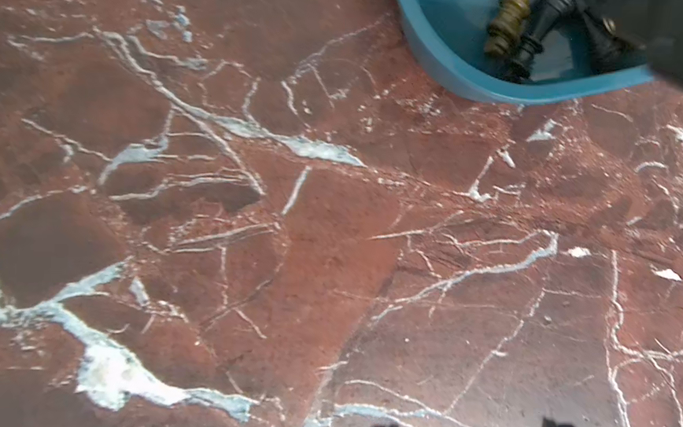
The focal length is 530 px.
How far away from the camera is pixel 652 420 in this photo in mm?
241

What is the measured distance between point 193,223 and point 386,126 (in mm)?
89

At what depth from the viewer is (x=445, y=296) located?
0.241 metres

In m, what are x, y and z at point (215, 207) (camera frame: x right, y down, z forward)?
(-0.049, -0.004, 0.241)

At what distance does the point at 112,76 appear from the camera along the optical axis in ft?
0.788

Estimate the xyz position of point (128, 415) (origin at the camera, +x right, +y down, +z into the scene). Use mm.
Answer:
(-78, 72, 242)

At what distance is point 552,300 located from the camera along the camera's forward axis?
0.241 metres

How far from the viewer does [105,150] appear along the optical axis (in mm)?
241

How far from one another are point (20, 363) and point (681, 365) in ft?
0.936

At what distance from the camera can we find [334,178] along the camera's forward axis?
240 mm

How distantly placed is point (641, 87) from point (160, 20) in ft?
0.743

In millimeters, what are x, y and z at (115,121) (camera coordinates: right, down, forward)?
(-88, -37, 240)

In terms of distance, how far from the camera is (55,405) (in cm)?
24.2

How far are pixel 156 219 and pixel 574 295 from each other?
0.186 meters

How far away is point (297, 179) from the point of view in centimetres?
24.0

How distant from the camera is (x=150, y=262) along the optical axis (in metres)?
0.241

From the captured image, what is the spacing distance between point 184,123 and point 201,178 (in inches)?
0.90

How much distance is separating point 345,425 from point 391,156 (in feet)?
0.358
